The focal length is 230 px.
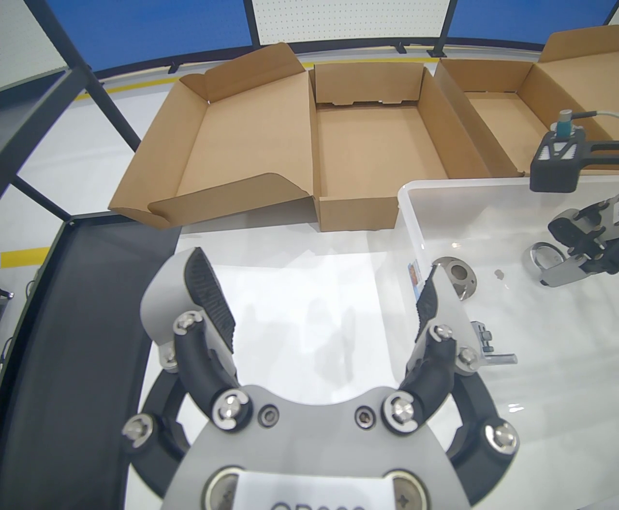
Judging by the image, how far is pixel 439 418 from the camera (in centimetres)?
20.8

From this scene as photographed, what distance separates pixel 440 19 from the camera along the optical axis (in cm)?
117.0

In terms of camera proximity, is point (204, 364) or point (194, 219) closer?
point (204, 364)

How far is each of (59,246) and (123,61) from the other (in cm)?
136.7

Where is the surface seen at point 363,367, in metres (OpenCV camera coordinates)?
(0.061, 0.113, 0.234)

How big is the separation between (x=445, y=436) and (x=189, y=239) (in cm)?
36.4

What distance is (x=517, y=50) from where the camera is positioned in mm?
1284

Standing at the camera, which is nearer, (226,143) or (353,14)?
(226,143)

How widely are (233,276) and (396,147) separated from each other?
0.327m

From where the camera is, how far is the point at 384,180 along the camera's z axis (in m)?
0.340

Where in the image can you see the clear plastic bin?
(411, 194)

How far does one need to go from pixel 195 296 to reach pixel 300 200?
266 millimetres

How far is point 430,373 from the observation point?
0.070 m

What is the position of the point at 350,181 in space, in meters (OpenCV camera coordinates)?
(0.069, -0.111, 0.341)

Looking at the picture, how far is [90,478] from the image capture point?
282 mm

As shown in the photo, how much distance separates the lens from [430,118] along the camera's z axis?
38.1cm

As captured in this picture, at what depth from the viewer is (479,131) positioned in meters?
0.307

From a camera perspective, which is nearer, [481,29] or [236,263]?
[236,263]
